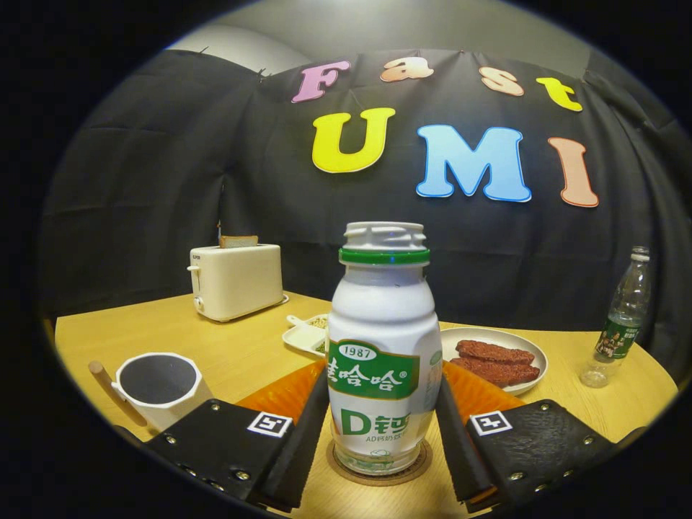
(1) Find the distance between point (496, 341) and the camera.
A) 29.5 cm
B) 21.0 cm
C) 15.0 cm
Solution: A
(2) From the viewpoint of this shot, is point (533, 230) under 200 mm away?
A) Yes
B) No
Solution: B
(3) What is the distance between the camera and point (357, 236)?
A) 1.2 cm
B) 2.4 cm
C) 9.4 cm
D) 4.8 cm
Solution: C
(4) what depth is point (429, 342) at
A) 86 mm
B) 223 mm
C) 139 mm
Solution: A
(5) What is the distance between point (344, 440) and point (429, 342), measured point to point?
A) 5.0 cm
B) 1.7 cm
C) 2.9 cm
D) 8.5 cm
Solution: D
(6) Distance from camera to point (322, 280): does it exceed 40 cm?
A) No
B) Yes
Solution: B
